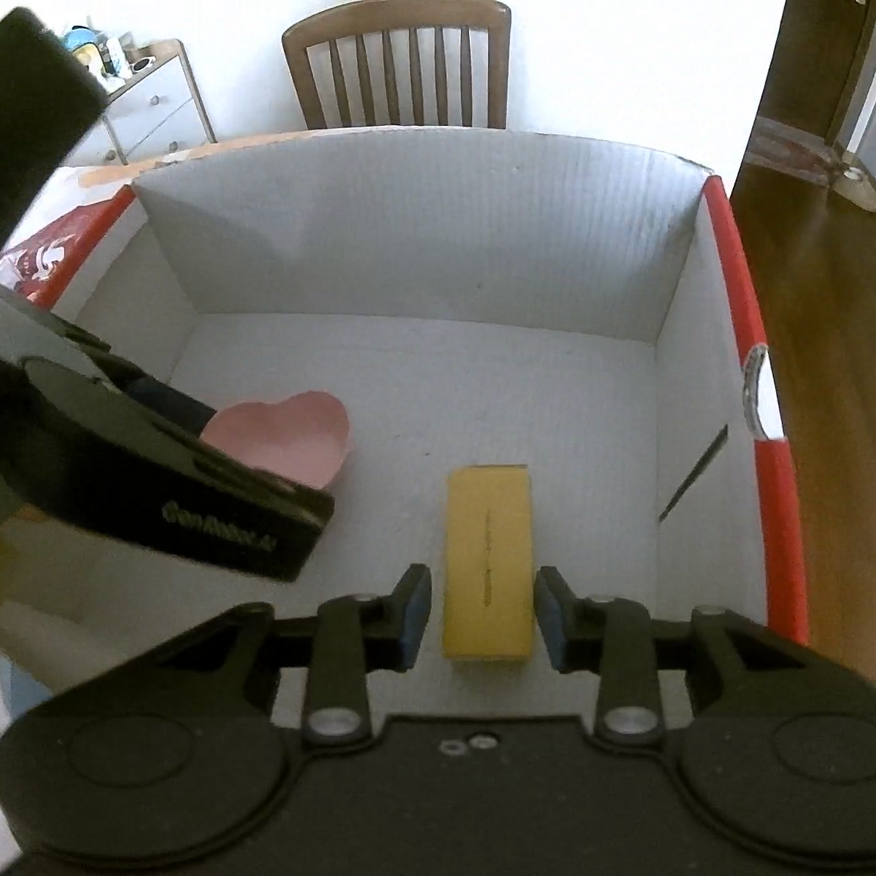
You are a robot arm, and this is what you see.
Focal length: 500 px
required jaw opening for the yellow carton = 3.0 cm
the yellow carton depth = 16.3 cm
spatial distance the yellow carton near (490, 558) to the white box near (427, 223) = 14.5 cm
